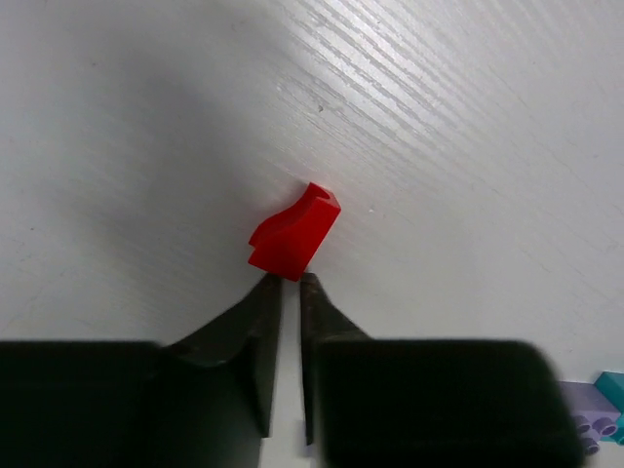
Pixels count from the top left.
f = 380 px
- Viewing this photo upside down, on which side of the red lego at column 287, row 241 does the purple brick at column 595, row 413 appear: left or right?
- left
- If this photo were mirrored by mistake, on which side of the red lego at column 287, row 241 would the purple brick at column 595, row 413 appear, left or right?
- left
